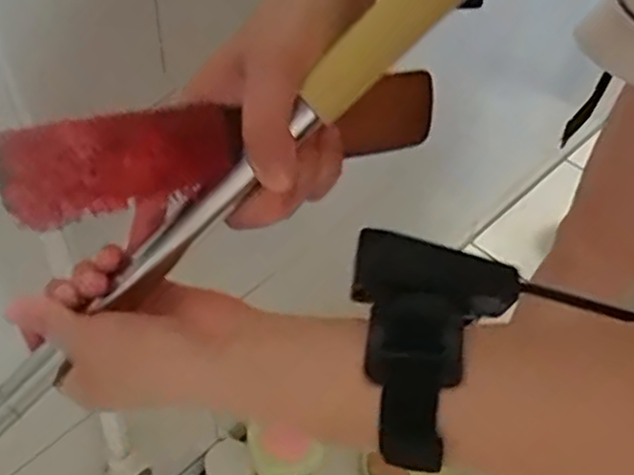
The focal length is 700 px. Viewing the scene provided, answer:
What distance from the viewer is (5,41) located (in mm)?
380

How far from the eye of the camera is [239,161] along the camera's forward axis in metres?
0.318

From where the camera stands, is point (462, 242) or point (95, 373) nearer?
point (95, 373)

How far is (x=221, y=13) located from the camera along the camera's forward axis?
19.02 inches

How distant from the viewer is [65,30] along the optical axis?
0.407 meters

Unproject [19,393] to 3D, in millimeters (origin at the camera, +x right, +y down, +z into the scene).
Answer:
(-152, 79, 341)

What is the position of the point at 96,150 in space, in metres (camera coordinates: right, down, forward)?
(-0.091, -0.036, 0.287)

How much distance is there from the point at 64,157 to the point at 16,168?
1.9 cm

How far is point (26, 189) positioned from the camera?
281mm

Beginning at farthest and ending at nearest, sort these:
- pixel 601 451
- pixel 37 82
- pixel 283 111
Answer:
pixel 37 82, pixel 283 111, pixel 601 451

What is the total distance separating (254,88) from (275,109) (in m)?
0.013

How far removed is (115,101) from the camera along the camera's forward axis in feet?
1.511

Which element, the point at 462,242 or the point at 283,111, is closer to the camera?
the point at 283,111

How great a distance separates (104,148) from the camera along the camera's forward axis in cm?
28.9

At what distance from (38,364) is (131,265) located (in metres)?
0.073

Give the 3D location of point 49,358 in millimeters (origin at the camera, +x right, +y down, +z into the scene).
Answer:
(-135, 60, 338)

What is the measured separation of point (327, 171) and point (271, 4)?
79 millimetres

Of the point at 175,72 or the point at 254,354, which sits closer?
the point at 254,354

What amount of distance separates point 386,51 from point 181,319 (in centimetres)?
14.5

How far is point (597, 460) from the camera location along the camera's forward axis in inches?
9.54

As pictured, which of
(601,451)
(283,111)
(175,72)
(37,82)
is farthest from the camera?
(175,72)

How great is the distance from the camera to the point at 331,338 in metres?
0.277

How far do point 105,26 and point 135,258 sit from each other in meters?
0.173
